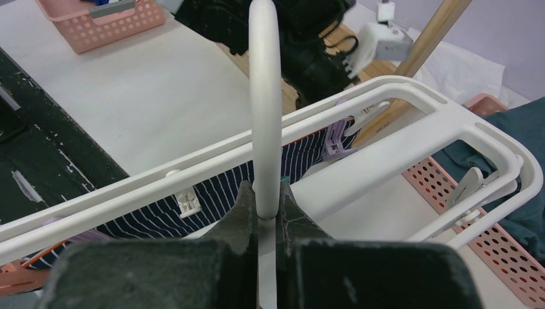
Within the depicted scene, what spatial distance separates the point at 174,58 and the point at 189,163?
1.508 feet

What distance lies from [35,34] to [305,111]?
2.125ft

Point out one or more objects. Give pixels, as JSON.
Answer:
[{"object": "hanger", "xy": [265, 97]}]

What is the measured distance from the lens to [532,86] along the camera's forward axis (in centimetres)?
60.6

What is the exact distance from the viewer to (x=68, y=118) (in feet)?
1.56

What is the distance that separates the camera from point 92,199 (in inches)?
6.25

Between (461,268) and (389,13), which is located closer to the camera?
(461,268)

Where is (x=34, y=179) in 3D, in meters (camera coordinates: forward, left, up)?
(0.413, 0.355, -0.037)

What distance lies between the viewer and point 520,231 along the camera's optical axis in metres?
0.37

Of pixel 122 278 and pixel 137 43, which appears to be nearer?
pixel 122 278

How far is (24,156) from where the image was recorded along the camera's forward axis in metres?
0.43

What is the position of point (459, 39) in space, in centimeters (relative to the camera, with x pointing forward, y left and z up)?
(64.3, -44.1, 27.1)

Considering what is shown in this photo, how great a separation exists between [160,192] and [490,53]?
76.3cm

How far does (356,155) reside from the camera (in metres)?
0.18

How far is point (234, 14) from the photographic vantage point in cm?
26.1

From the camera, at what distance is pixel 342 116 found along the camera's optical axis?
0.21 m

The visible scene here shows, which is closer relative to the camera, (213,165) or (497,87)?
(213,165)

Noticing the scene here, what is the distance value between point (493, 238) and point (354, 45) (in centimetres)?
34.1
